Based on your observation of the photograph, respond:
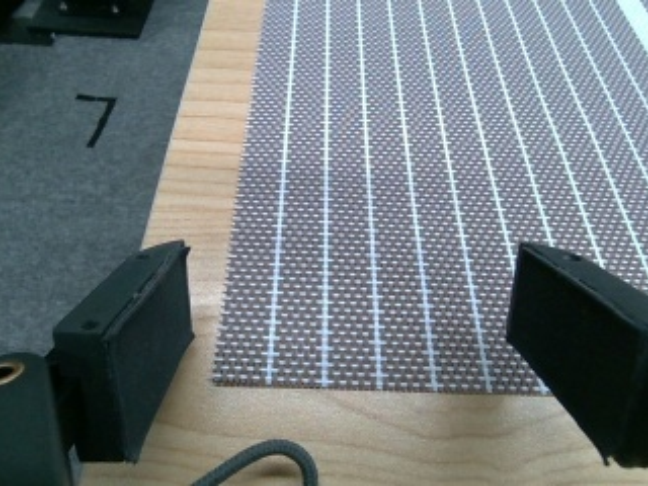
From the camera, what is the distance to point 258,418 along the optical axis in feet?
0.32

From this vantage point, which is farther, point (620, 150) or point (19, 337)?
point (19, 337)

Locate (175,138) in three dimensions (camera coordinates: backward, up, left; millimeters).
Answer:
(-136, 33, 46)

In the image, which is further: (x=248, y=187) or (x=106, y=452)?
(x=248, y=187)

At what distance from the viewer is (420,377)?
10.3cm

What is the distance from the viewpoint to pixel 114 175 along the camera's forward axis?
926 mm

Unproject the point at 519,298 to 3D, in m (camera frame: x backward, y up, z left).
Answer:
(-0.091, -0.011, -0.040)

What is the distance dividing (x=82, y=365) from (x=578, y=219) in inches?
5.16

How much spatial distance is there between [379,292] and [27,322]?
0.83 meters

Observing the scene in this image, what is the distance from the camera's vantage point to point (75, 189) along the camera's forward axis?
2.949ft

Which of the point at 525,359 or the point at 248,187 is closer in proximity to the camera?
the point at 525,359

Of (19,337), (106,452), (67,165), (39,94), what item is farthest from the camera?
(39,94)

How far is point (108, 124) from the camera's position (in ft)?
3.28

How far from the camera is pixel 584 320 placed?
7.3 cm

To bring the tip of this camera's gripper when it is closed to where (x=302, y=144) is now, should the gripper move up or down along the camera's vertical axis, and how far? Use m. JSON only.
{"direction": "up", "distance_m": 0.038}

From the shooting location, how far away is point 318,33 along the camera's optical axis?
0.549ft

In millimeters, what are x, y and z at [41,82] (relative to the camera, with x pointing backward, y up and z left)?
(-1055, 396, 695)

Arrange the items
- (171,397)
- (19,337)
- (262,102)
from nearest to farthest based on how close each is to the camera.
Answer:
(171,397) → (262,102) → (19,337)

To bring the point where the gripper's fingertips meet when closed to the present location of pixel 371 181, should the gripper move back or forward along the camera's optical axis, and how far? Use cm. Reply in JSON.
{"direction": "forward", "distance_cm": 1.8}

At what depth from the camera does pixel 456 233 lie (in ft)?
0.41

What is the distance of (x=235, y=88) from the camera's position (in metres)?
0.15

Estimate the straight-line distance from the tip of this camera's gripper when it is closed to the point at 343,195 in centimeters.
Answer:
2.6

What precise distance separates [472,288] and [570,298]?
4.0cm

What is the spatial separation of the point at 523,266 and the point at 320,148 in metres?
0.07

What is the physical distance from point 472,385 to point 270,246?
2.39 inches

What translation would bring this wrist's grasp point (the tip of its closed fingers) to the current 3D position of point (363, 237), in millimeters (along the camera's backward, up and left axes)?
(-8, 9, -4)

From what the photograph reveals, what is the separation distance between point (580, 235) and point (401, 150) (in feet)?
0.19
